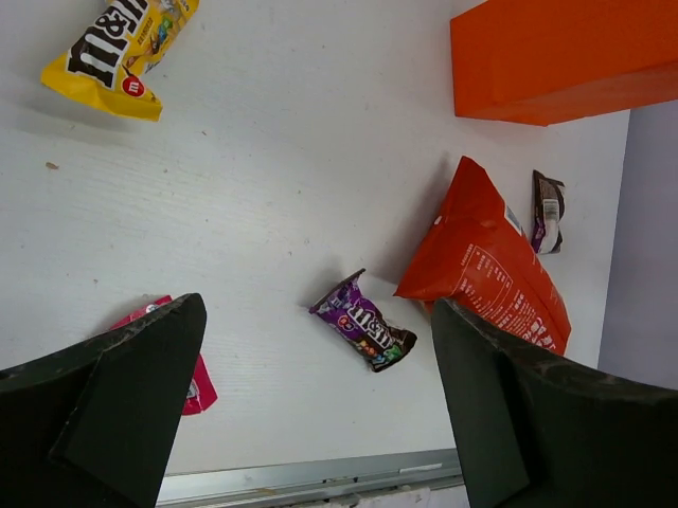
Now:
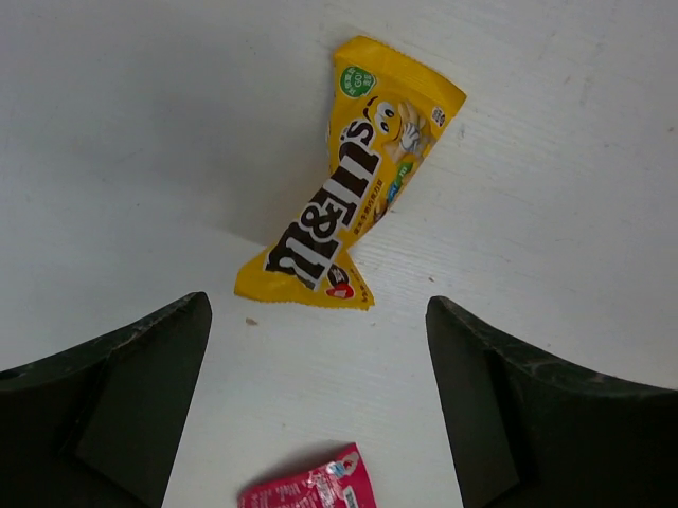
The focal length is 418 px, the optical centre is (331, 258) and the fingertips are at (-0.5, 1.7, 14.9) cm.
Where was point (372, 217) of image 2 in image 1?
[149, 41]
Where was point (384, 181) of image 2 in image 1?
[153, 20]
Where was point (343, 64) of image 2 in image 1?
out of view
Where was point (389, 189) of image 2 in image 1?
[158, 29]
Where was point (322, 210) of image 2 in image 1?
[111, 17]
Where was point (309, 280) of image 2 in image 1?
[108, 71]
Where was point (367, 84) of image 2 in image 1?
out of view
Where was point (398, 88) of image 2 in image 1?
out of view
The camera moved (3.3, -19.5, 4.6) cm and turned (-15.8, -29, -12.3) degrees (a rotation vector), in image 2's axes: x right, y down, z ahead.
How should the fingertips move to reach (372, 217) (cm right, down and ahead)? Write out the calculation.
Same point in image 1: (149, 41)
Lens distortion: small
Corrected for the turn = (149, 41) rotated by (15.8, 29, 12.3) degrees = (428, -131)
Parallax in y = -131 − 217 = -348 px
Pixels from centre = -131 − 258 = -389 px
Depth = (focal length × move down − pixels from centre × move ahead) ÷ parallax = (418 × (-19.5) − (-389) × 4.6) ÷ (-348) = (-8151 − (-1789.4)) ÷ (-348) = -6361.6 ÷ (-348) = 18.3 cm
Right of the camera = (x − centre x) × depth ÷ focal length = (372 − 331) × 18.3 ÷ 418 = 1.8 cm
Down from the camera = (y − centre y) × depth ÷ focal length = (217 − 258) × 18.3 ÷ 418 = -1.8 cm
Offset = (right, down, depth) − fingertips = (1.8, -1.8, 18.3) − (-0.5, 1.7, 14.9) = (2.3, -3.5, 3.4) cm
Between the fingers? no
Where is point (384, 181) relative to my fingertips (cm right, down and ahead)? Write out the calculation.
Same point in image 1: (153, 20)
Lens distortion: small
Corrected for the turn = (153, 20) rotated by (15.8, 29, 12.3) degrees = (437, -162)
Parallax in y = -162 − 181 = -343 px
Pixels from centre = -162 − 258 = -420 px
Depth = (focal length × move down − pixels from centre × move ahead) ÷ parallax = (418 × (-19.5) − (-420) × 4.6) ÷ (-343) = (-8151 − (-1932)) ÷ (-343) = -6219 ÷ (-343) = 18.1 cm
Right of the camera = (x − centre x) × depth ÷ focal length = (384 − 331) × 18.1 ÷ 418 = 2.3 cm
Down from the camera = (y − centre y) × depth ÷ focal length = (181 − 258) × 18.1 ÷ 418 = -3.3 cm
Offset = (right, down, depth) − fingertips = (2.3, -3.3, 18.1) − (-0.5, 1.7, 14.9) = (2.8, -5.0, 3.2) cm
Between the fingers? no
